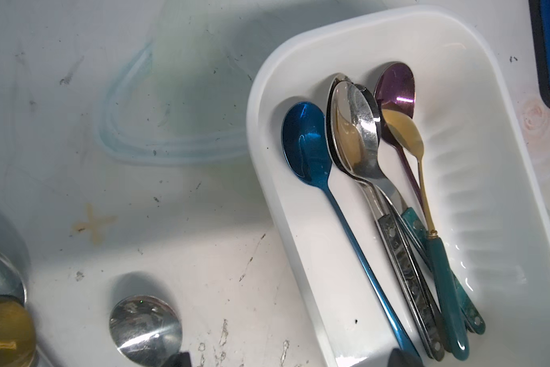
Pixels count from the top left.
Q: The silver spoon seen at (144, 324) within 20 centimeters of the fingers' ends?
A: yes
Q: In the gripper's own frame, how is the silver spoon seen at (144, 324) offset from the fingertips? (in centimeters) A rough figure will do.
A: left 8 centimeters, down 4 centimeters and forward 4 centimeters
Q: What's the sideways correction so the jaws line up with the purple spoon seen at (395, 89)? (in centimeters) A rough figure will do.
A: right 7 centimeters
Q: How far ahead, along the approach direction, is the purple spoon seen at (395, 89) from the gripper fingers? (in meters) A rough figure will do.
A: about 0.14 meters
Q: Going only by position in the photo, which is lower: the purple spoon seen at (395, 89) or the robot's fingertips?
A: the robot's fingertips
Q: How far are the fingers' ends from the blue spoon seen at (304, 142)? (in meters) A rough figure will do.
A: about 0.12 meters
